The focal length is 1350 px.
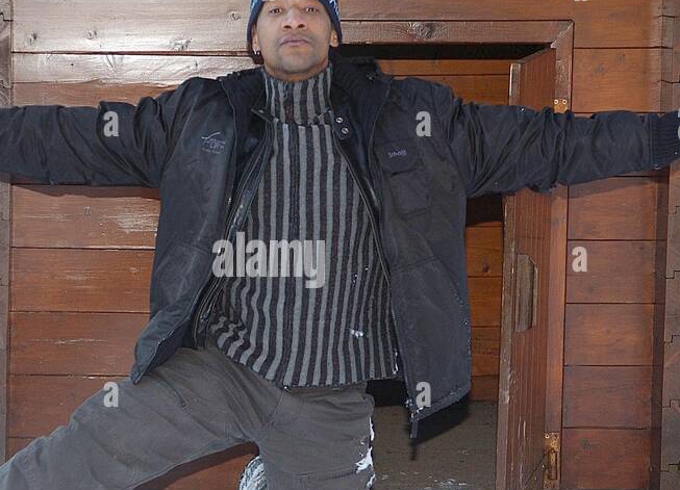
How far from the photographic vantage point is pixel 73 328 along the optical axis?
5150mm

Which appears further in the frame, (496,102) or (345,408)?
(496,102)

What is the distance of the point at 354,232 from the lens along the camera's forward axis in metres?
3.92

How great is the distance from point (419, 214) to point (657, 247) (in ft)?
5.36

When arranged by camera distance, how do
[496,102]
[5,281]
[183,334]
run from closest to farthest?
[183,334]
[5,281]
[496,102]

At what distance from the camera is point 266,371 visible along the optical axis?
3850 millimetres

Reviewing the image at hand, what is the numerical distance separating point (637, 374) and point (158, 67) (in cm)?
219

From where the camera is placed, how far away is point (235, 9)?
5085 mm

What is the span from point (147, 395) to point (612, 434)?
7.33 ft

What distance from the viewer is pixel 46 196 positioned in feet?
16.7

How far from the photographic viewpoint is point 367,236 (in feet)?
13.0

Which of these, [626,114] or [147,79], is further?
[147,79]

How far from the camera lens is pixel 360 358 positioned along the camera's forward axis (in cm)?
395

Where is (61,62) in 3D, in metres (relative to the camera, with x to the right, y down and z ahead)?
(-1.05, -0.69, 5.06)

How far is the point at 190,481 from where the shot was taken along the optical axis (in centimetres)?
525

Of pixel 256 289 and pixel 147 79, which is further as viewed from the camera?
pixel 147 79

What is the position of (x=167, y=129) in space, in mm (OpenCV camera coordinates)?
(-516, -345, 4019)

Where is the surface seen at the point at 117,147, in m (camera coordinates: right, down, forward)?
(-0.67, -0.29, 4.02)

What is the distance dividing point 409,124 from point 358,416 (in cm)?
88

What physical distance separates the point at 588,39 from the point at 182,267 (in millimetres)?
2105

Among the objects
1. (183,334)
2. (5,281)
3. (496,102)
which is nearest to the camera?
(183,334)

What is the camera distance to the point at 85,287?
5.14 meters

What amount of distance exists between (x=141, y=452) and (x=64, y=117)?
1.04m
